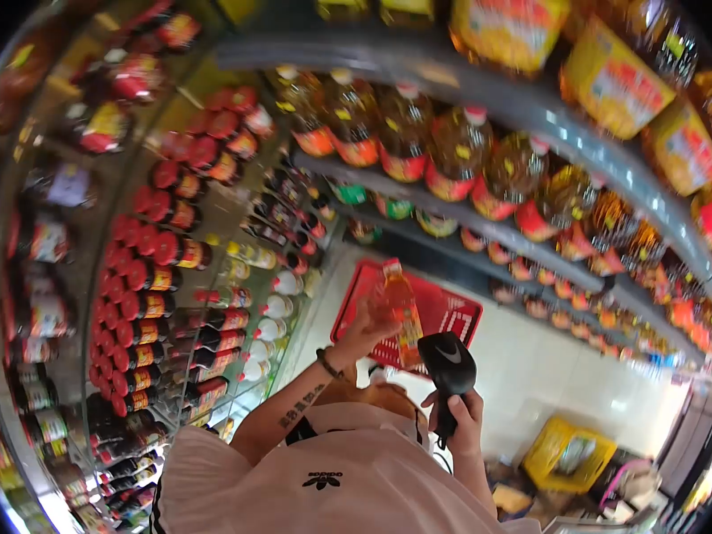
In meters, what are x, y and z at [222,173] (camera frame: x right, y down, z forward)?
(-0.282, -0.200, 0.508)

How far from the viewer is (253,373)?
3.437 feet

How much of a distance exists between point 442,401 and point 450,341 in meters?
0.09

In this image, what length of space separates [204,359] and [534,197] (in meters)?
0.93

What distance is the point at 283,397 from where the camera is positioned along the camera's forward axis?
1.454 ft

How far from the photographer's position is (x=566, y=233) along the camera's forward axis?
46.4 cm

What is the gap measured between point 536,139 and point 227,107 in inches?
22.79

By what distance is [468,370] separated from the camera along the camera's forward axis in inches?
12.81

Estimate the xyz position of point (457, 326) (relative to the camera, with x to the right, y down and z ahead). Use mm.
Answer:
(413, 238, 1041)

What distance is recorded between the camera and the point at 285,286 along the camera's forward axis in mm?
1037

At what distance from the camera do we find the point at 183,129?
0.46 meters

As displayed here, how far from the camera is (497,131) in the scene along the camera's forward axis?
0.35 m

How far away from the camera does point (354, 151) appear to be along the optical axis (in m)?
0.56

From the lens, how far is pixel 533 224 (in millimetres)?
494

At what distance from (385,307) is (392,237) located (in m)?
0.90

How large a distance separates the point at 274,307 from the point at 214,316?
1.279 ft

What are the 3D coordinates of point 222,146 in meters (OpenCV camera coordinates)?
(-0.266, -0.244, 0.461)
